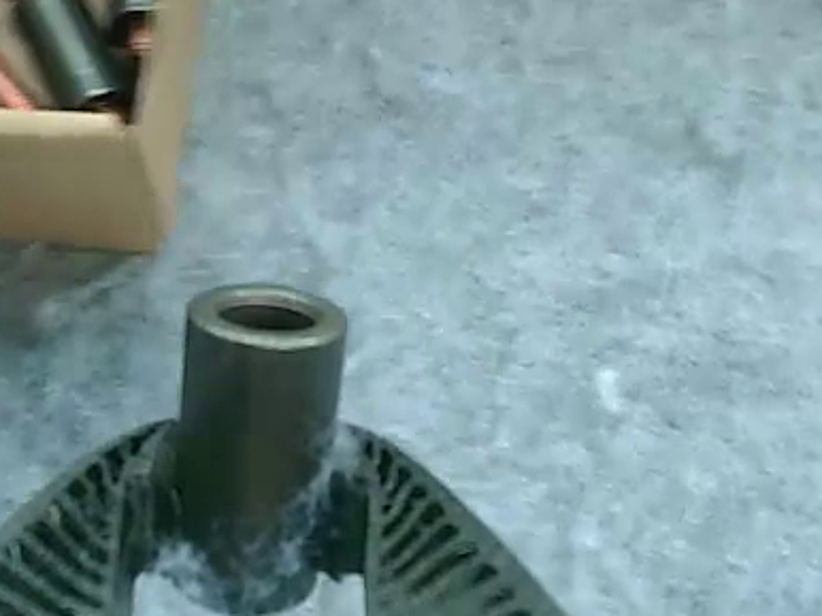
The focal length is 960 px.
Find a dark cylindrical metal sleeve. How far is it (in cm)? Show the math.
Location: (248, 457)
Edge pixels: (226, 610), (273, 287)
Span in pixels = sqrt((273 - 226)^2 + (610 - 287)^2) = 326 px
Real span: about 3.9 cm
Distance = focal length * real span / span in pixels = 960 * 3.9 / 326 = 11.5 cm
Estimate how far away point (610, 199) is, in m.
0.215
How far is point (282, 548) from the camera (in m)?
0.113
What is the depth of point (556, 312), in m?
0.205
